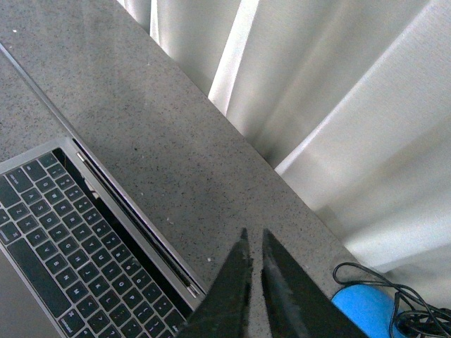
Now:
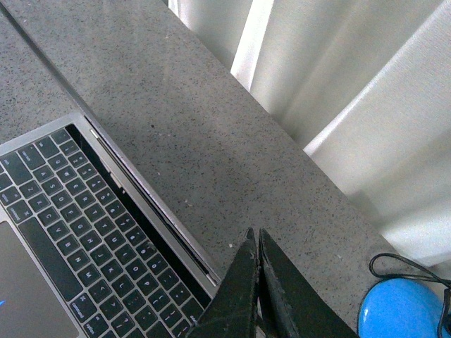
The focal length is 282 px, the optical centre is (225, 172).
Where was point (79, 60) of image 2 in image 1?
[65, 86]
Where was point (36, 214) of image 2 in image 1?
[24, 235]
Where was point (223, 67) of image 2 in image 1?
[201, 93]
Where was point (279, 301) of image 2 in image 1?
on the gripper
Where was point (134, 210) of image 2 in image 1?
[119, 229]
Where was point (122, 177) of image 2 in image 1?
[108, 198]
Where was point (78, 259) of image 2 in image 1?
[66, 277]
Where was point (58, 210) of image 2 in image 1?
[47, 230]
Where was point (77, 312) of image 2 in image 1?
[66, 327]
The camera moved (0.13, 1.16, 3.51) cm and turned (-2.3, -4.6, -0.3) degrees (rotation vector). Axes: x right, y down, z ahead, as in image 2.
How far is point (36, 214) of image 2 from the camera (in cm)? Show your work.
Match in image 1: (24, 235)
Lens distortion: small
Without the rotation = (24, 235) rotated by (2.3, 4.6, 0.3) degrees = (57, 219)
Parallax in x = 57 - 36 = 21 px
Pixels from centre = 57 - 225 = -168 px
Depth = (focal length · move right - pixels from centre · move ahead) / parallax = (282 · 0.13 - (-168) · 3.51) / 21 = (36.66 - (-589.68)) / 21 = 626.34 / 21 = 29.8 cm
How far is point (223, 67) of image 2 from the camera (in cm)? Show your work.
Match in image 1: (201, 93)
Lens distortion: small
Without the rotation = (201, 93) rotated by (2.3, 4.6, 0.3) degrees = (224, 81)
Parallax in y = 81 - 67 = 14 px
Pixels from centre = 81 - 172 = -91 px
Depth = (focal length · move down - pixels from centre · move ahead) / parallax = (282 · 1.16 - (-91) · 3.51) / 14 = (327.12 - (-319.41)) / 14 = 646.53 / 14 = 46.2 cm
